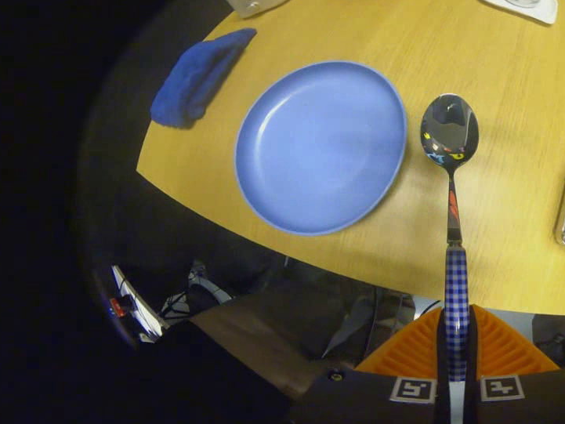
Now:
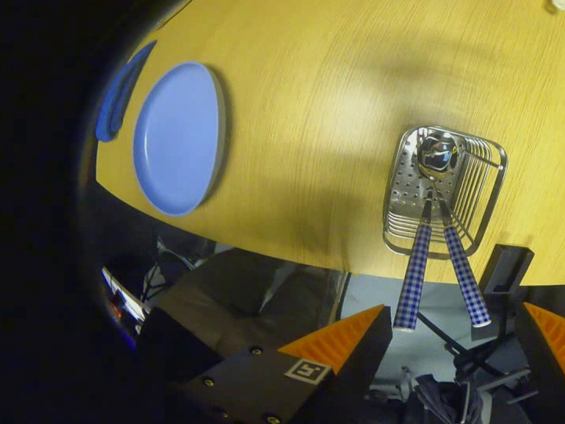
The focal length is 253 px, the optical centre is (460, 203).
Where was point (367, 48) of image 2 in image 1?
[533, 103]
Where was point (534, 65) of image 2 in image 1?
out of view
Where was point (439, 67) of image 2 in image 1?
out of view
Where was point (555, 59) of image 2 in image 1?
out of view
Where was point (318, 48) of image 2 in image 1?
[487, 93]
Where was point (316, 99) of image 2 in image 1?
[492, 141]
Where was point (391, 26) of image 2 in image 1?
[546, 86]
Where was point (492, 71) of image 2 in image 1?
out of view
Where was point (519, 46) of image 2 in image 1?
out of view
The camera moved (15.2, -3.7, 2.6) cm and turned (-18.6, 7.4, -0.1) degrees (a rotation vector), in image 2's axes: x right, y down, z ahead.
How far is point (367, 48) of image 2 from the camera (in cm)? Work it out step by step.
Same point in image 1: (533, 103)
Lens distortion: too large to triangulate
Depth by eye ≈ 20.1 cm
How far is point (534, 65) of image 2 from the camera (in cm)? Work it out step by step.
Same point in image 1: out of view, so can't triangulate
Depth by eye ≈ 24.8 cm
